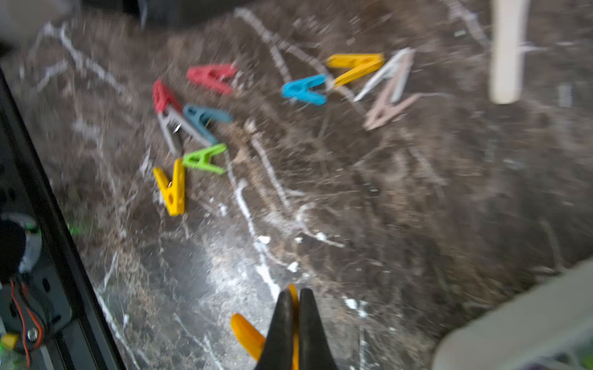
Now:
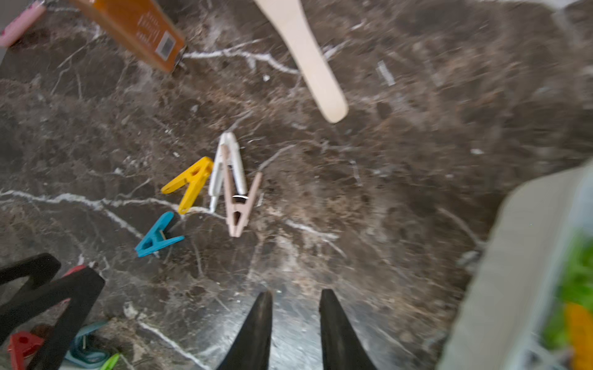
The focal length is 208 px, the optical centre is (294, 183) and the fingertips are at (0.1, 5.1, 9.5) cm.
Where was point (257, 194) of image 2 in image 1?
[401, 111]
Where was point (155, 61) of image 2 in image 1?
out of view
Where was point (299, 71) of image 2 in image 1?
[490, 46]
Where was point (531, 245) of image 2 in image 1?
out of view
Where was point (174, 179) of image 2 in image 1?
[345, 54]
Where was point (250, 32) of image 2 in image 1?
out of view
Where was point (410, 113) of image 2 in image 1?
[566, 138]
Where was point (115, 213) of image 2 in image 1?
[279, 50]
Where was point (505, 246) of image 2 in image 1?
out of view
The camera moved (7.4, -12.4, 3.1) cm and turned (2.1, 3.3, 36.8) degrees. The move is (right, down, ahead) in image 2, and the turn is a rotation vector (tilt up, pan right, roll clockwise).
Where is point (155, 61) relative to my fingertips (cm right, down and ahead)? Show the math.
Match in image 1: out of view, so can't triangulate
Depth ≈ 21.4 cm
Right of the camera ≈ -14.4 cm
Down from the camera ≈ -11.8 cm
Offset = (right, down, depth) − fingertips = (-14.4, -11.8, 21.4) − (0.1, 5.1, 9.5) = (-14.5, -16.9, 11.9) cm
Would the fingertips close on that exact spot? no
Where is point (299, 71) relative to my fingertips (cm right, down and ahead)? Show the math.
Match in image 1: (490, 46)
Lens distortion: small
Without the rotation = (490, 46) rotated by (-2.1, -3.3, -36.8) degrees = (355, -19)
Disparity in y = -19 − 71 = -90 px
Pixels from centre = -19 − 183 = -202 px
Depth = (focal length × move down − pixels from centre × move ahead) ÷ disparity = (208 × (-12.4) − (-202) × 3.1) ÷ (-90) = (-2579.2 − (-626.2)) ÷ (-90) = -1953 ÷ (-90) = 21.7 cm
Right of the camera ≈ 0.5 cm
Down from the camera ≈ -10.9 cm
Offset = (right, down, depth) − fingertips = (0.5, -10.9, 21.7) − (0.1, 5.1, 9.5) = (0.4, -16.0, 12.2) cm
Would the fingertips close on that exact spot? no
